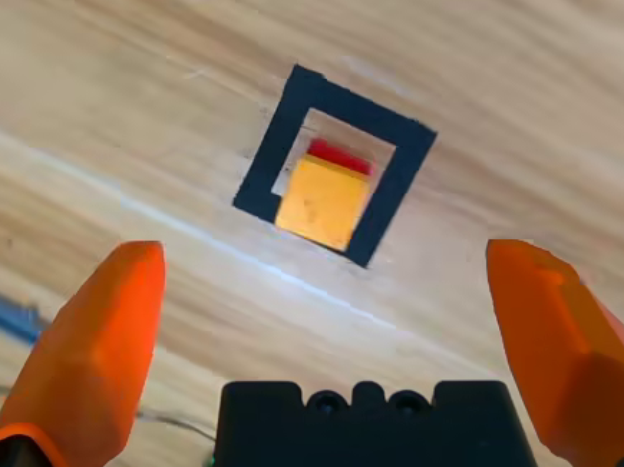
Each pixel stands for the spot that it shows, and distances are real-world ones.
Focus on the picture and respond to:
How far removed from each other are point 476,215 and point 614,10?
14.9 centimetres

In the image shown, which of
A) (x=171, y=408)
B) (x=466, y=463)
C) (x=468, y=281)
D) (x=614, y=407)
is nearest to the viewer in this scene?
(x=466, y=463)

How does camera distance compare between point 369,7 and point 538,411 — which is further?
point 369,7

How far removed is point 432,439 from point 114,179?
1.162ft

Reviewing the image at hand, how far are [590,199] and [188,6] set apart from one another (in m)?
0.29

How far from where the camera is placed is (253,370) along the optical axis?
16.05 inches

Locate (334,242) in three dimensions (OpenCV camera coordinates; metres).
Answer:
(0.012, 0.005, 0.304)

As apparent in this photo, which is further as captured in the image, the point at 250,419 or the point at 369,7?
the point at 369,7

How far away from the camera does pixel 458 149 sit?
366mm

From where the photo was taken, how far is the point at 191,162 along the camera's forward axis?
0.38 m

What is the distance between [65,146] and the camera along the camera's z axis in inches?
15.17

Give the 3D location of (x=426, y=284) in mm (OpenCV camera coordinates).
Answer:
(78, 35, 385)

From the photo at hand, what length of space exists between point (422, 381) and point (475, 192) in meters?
0.14

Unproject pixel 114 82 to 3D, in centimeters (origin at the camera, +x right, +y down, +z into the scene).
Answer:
(-13.3, -10.2, 37.4)

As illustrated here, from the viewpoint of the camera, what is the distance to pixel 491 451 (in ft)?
0.24

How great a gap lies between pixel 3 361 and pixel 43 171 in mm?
152

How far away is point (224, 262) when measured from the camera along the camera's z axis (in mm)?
393

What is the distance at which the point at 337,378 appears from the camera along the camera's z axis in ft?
1.32

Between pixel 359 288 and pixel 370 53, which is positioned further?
pixel 359 288

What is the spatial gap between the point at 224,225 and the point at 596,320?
0.30 m

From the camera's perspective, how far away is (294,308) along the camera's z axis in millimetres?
396

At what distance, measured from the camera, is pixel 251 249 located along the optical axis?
39.0 cm

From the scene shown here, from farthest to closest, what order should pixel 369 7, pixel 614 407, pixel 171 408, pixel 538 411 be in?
1. pixel 171 408
2. pixel 369 7
3. pixel 538 411
4. pixel 614 407
